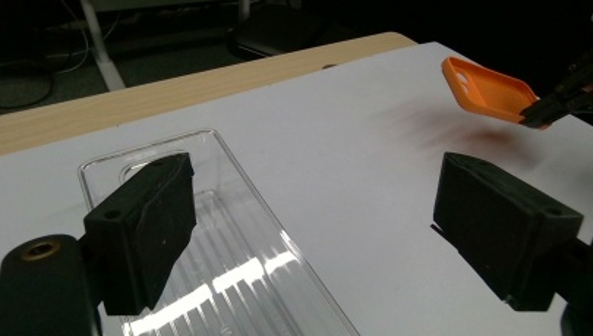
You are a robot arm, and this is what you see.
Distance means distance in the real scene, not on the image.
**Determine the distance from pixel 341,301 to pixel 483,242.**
About 18.9 centimeters

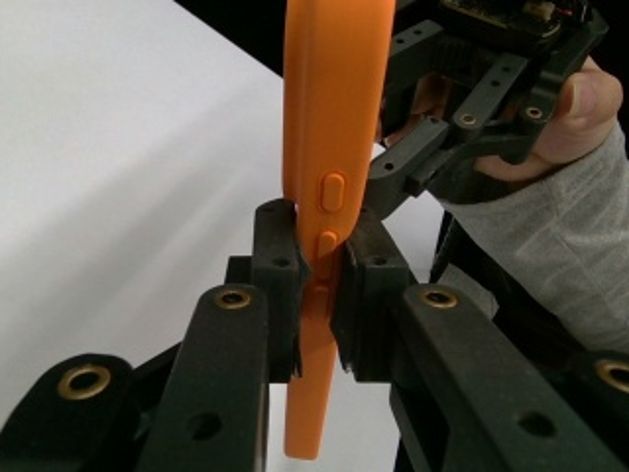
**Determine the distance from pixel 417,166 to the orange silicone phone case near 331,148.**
About 7.5 centimeters

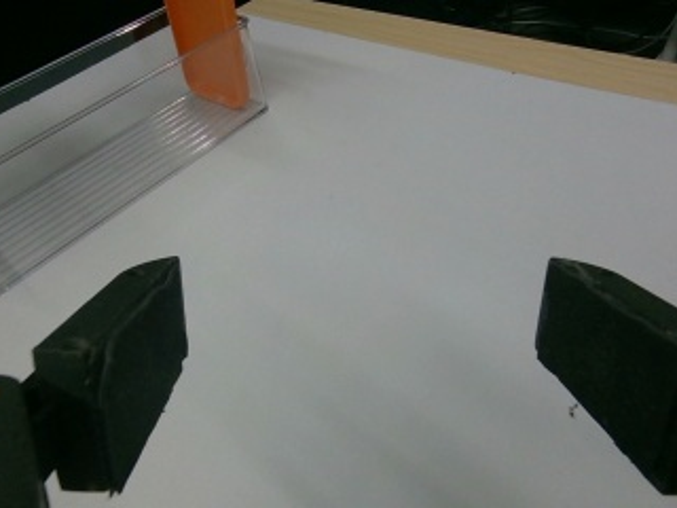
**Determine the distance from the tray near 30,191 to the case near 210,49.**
About 17.9 centimeters

